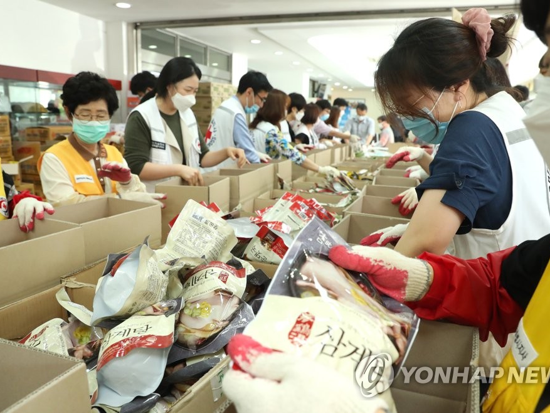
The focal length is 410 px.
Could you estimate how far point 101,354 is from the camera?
32.2 inches

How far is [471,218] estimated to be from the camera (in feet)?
3.18

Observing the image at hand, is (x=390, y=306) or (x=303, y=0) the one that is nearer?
(x=390, y=306)

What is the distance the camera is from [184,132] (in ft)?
8.16

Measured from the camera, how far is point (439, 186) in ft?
3.18

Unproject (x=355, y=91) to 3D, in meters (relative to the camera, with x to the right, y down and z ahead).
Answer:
(4.55, -6.48, 23.31)

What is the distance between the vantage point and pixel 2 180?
1567 millimetres

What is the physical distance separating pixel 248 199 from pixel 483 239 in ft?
4.36

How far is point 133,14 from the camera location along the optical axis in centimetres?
579

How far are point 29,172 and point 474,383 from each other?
5411 millimetres

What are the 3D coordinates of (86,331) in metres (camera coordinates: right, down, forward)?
(-0.46, 0.30, 1.00)

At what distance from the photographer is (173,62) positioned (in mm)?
2381

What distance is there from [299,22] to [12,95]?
376 centimetres

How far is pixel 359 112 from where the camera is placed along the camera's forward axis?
28.6ft

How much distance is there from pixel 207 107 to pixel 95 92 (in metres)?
5.37

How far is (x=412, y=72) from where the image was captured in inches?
41.8

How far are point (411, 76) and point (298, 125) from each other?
484cm

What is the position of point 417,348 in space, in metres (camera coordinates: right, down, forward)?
(0.26, 0.26, 0.76)

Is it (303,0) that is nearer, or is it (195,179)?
(195,179)

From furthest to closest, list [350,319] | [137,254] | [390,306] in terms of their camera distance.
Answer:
[137,254] > [390,306] > [350,319]

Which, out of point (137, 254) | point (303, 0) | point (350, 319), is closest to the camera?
point (350, 319)

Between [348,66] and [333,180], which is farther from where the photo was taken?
[348,66]

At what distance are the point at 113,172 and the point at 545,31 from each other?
1.61 m
